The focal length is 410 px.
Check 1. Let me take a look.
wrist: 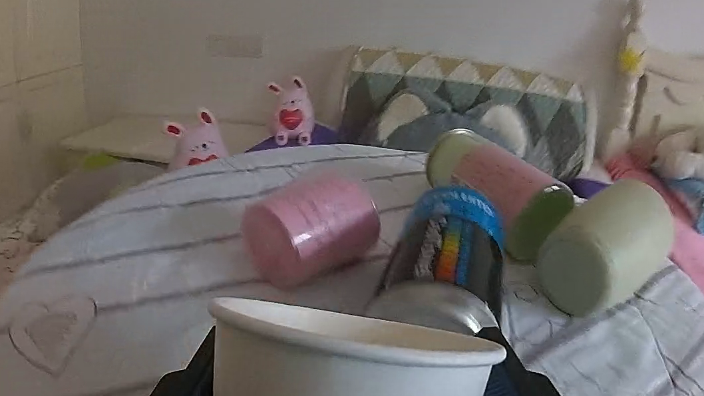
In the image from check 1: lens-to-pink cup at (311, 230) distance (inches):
9
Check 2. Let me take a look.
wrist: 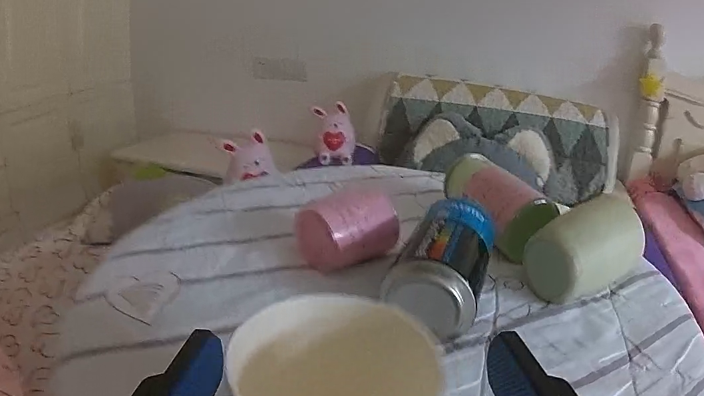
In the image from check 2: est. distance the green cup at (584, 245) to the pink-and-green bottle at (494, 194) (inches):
4
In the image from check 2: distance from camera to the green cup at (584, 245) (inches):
11
